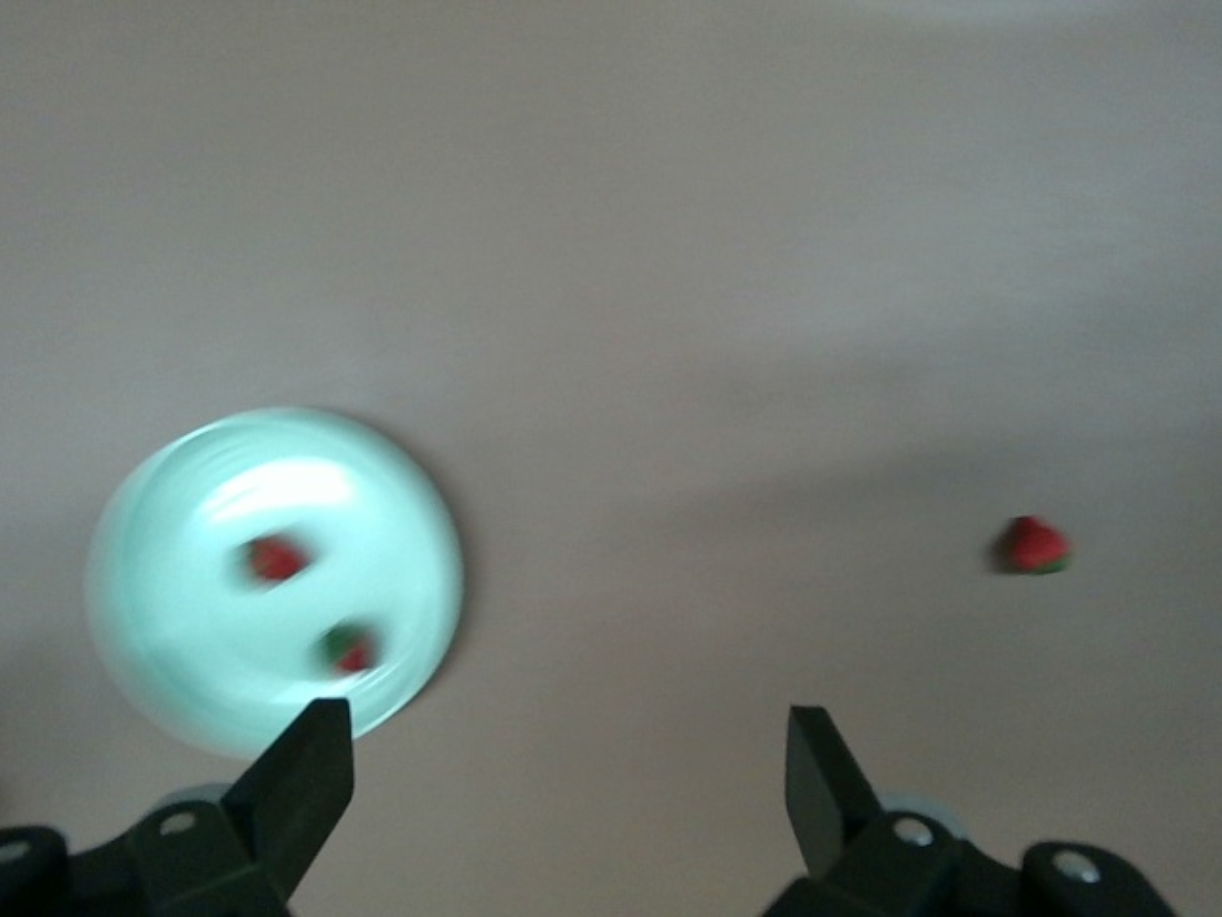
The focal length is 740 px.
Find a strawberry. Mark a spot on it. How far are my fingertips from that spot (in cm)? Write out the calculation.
Where the fingertips would meet: pixel (570, 746), depth ≈ 16.4 cm
Strawberry: pixel (1037, 549), depth ≈ 45.0 cm
Forward = object depth − fingertip depth = 45.0 − 16.4 = 28.6 cm
Right of the fingertips ≈ 26.8 cm
Down from the fingertips ≈ -1.2 cm
Total distance = √(forward² + right² + down²) = √(28.6² + 26.8² + (-1.2)²) = 39.2 cm
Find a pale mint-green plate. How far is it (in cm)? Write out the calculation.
Location: (210, 650)
Edge pixels: (91, 614), (457, 544)
Span in the image = √((457 − 91)² + (614 − 544)²) = 373 px
Actual span ≈ 22.9 cm
Distance = focal length × actual span / span in the image = 740 × 22.9 / 373 = 45.4 cm
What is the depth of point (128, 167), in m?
0.420
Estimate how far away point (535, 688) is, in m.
0.458
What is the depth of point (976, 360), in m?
0.450
